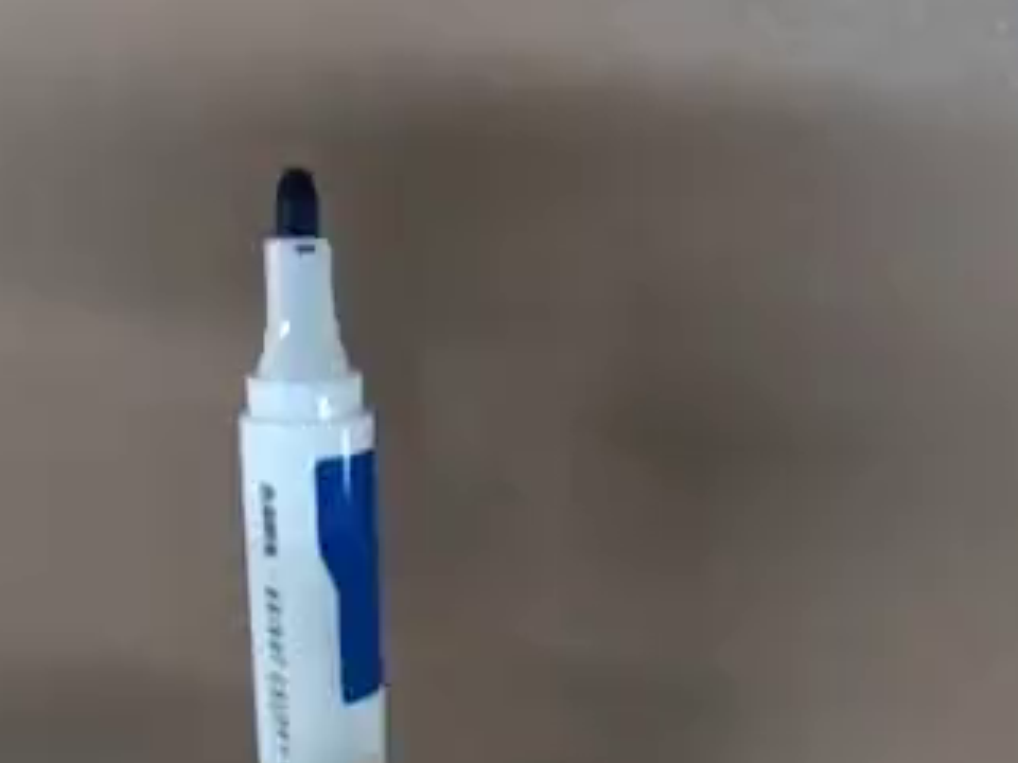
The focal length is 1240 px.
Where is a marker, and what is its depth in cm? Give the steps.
Position in the image: (310, 430)
Edge pixels: (256, 695), (383, 690)
Size in the image = √((383 - 256)² + (695 - 690)²) = 127 px
Physical size ≈ 1.4 cm
Distance from the camera = focal length · physical size / size in the image = 1240 · 1.4 / 127 = 13.7 cm
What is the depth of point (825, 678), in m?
0.177
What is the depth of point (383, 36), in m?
0.168
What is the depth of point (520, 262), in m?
0.172
